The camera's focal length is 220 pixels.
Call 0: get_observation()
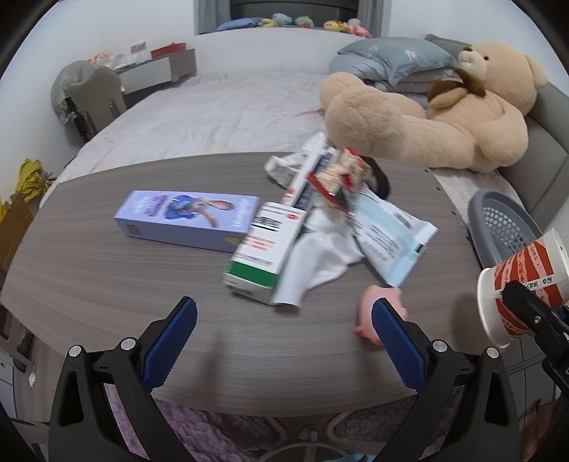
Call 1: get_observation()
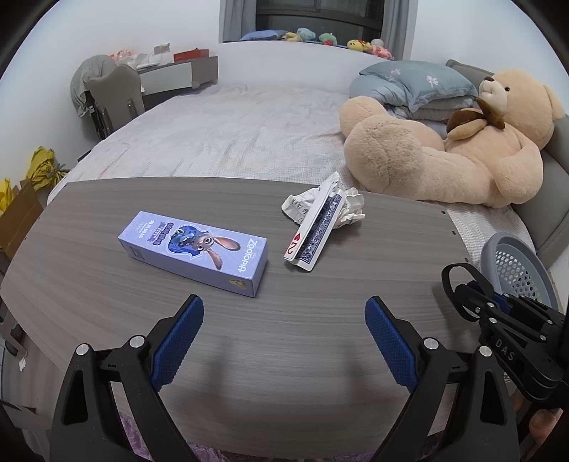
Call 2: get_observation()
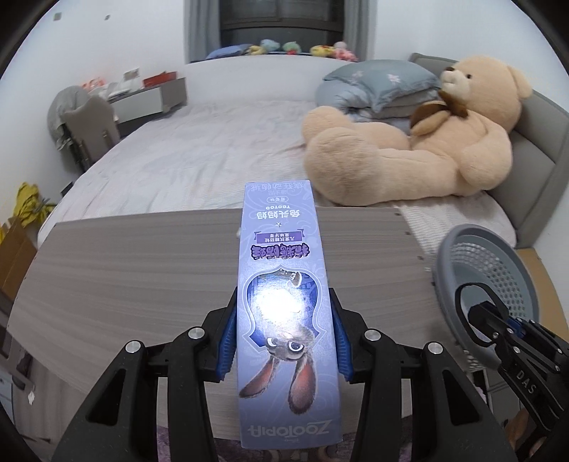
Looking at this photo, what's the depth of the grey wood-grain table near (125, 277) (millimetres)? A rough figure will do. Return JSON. {"estimate_mm": 240}
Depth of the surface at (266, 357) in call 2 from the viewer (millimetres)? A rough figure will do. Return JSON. {"estimate_mm": 83}
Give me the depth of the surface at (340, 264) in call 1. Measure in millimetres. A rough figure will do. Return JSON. {"estimate_mm": 214}
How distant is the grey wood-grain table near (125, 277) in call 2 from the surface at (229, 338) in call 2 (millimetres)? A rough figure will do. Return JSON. {"estimate_mm": 254}
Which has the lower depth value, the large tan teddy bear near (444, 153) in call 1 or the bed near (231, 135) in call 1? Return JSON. {"estimate": "large tan teddy bear"}
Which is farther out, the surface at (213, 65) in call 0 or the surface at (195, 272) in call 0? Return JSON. {"estimate": "surface at (213, 65) in call 0"}
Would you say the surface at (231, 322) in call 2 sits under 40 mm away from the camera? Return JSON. {"estimate": false}
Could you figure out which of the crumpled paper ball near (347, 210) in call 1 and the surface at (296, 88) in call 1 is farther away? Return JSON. {"estimate": "surface at (296, 88) in call 1"}
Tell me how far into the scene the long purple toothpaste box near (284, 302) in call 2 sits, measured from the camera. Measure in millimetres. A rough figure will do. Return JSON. {"estimate_mm": 97}
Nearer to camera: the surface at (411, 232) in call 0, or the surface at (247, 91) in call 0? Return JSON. {"estimate": "surface at (411, 232) in call 0"}
